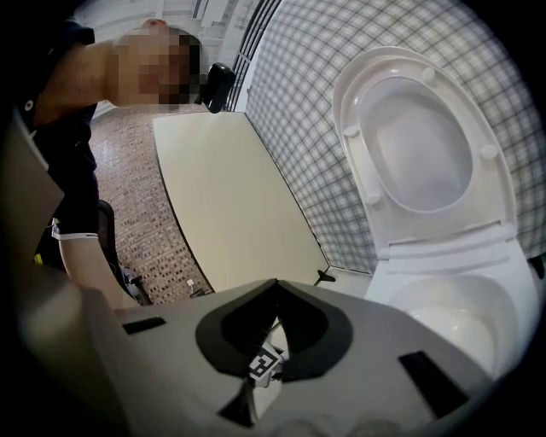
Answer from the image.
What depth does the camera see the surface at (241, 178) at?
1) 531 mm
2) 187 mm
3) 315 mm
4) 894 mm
4) 894 mm
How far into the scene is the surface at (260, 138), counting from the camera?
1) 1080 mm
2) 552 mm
1) 1080 mm
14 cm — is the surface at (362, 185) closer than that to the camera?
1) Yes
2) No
2) No
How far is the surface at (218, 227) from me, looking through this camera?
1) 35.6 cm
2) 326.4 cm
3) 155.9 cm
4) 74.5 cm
4) 74.5 cm
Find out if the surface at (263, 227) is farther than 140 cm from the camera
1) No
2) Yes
1) No
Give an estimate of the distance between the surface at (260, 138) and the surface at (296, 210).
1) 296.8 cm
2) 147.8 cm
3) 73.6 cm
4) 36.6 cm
3) 73.6 cm
